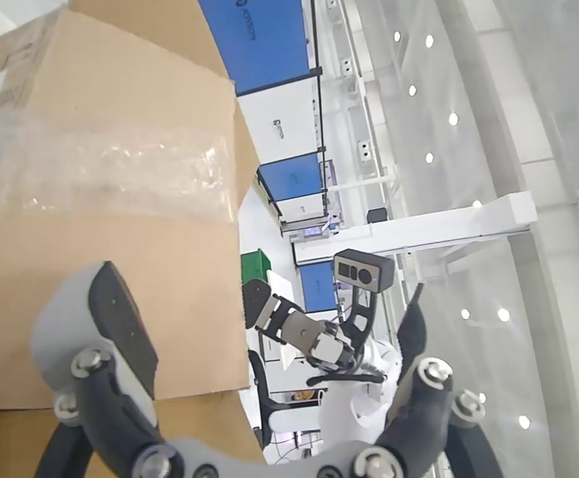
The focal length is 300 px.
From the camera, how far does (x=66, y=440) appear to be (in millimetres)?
65

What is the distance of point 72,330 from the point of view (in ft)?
0.242

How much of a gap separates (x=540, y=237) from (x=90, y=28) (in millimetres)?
5634

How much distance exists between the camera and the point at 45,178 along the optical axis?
14.1 cm

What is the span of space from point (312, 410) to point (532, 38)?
580.6cm

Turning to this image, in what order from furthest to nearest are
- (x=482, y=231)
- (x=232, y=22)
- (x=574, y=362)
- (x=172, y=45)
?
(x=482, y=231) > (x=574, y=362) > (x=232, y=22) > (x=172, y=45)

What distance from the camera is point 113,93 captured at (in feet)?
0.660

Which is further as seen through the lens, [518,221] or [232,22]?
[518,221]

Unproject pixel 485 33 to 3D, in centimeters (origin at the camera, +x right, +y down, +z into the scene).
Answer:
(299.4, -315.8, 478.0)

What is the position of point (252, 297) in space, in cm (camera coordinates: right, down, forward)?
(-4.1, 6.6, 33.1)

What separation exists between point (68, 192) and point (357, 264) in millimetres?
277

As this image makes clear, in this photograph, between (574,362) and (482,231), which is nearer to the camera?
(574,362)

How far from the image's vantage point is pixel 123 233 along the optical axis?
0.181 meters

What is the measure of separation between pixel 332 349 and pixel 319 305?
6.596 metres

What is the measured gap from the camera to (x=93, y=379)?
6.5cm

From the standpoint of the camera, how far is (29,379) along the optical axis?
0.108 metres

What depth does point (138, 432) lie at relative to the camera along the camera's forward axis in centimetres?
5.9

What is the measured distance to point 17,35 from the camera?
17.1 centimetres

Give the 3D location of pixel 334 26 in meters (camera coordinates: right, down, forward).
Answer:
(0.815, -3.894, 5.773)

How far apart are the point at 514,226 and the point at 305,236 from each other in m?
3.738

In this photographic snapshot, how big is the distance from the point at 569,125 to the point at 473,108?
1412 millimetres

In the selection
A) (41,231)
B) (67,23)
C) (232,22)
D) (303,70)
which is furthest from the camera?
(303,70)

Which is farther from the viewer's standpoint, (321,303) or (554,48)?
(321,303)
